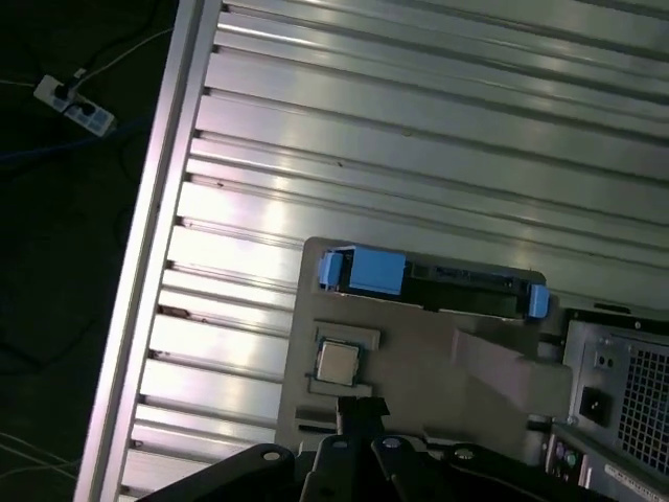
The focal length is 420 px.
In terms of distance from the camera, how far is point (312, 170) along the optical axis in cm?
37.2

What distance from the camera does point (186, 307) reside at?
0.36 metres

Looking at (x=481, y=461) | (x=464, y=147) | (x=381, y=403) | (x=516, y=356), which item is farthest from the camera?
(x=464, y=147)

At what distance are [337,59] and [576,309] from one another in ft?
1.01

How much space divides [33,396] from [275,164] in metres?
1.21

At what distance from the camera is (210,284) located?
36.5 cm

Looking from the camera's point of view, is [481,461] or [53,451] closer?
[481,461]

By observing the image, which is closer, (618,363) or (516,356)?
(516,356)

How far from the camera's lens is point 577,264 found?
0.37 meters

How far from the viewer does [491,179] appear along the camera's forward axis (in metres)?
0.38

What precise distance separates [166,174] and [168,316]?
127 millimetres

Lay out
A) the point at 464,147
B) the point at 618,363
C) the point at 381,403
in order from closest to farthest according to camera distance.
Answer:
the point at 381,403 < the point at 618,363 < the point at 464,147

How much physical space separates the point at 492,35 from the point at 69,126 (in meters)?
1.21

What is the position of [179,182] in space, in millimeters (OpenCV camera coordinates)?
(-136, -66, 367)

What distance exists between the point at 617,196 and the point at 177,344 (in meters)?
0.42

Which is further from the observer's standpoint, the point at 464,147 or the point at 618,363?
the point at 464,147

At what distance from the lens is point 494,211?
0.37 meters

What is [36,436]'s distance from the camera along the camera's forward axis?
3.778 ft

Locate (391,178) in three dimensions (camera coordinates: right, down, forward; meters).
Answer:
(0.053, -0.071, 0.373)

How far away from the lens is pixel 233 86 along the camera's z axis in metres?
0.37

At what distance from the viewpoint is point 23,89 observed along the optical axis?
116.9cm

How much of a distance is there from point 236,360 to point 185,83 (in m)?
0.25

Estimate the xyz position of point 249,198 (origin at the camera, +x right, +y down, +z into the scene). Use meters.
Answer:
(-0.074, -0.052, 0.368)
